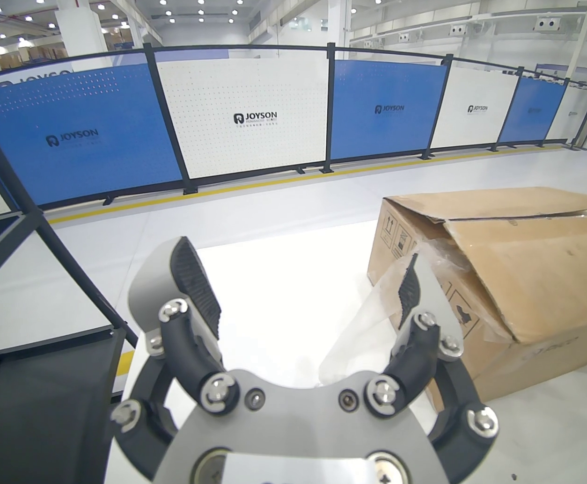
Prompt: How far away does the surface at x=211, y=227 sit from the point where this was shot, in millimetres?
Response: 1701 mm

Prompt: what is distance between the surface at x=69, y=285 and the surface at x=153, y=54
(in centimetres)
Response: 166.7 cm

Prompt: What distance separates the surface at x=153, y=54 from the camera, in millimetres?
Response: 1562 mm

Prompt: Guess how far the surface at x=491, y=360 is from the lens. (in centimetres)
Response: 16.6 cm

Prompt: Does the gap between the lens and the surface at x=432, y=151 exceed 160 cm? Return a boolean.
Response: true

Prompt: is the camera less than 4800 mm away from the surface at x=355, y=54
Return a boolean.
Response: true

